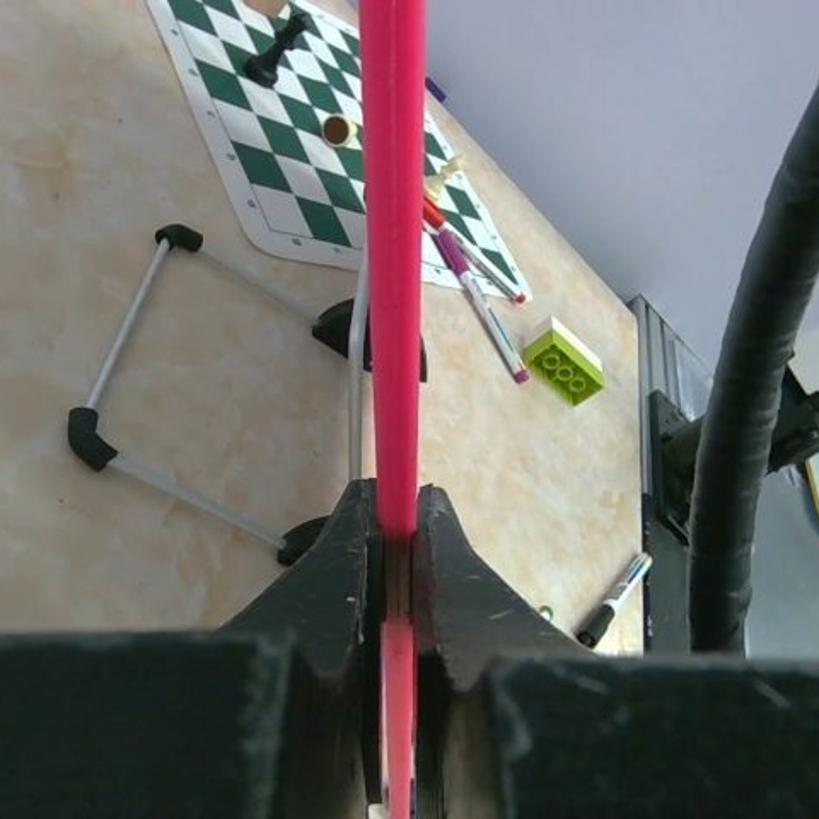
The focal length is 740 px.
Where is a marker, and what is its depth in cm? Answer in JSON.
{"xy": [446, 239], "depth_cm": 60.4}
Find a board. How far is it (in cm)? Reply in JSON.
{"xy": [290, 178], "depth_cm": 49.7}
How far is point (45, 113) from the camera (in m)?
0.363
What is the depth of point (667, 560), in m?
0.585
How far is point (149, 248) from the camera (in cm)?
36.4
